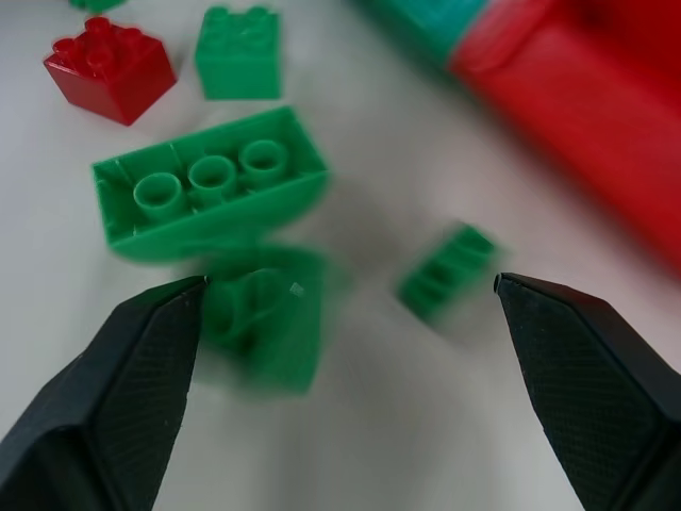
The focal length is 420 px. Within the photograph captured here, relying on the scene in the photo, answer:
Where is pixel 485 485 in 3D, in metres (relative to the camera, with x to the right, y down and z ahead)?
(0.033, 0.051, 0.092)

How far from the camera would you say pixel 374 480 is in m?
0.098

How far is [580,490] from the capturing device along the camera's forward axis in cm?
6.9

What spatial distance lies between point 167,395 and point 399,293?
0.070 metres

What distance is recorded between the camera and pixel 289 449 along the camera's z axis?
0.324 ft

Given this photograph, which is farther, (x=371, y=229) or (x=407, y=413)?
(x=371, y=229)

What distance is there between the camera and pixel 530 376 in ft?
0.280

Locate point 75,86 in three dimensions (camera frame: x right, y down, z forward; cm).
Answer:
(-9.4, -6.1, 15.2)

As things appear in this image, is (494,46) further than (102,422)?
Yes

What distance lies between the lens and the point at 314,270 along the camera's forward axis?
11.9cm

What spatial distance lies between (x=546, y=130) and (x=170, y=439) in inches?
5.15

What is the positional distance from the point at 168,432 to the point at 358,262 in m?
0.072

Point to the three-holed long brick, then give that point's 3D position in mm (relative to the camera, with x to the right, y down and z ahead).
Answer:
[206, 192], at (-34, -16, 112)

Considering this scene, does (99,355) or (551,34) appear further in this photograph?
(551,34)

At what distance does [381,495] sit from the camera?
9.6 centimetres

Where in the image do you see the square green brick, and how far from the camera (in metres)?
(267, 325), 0.103 metres

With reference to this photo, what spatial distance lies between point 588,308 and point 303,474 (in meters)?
0.071

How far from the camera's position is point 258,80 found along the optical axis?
160 millimetres

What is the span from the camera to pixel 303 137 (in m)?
0.125
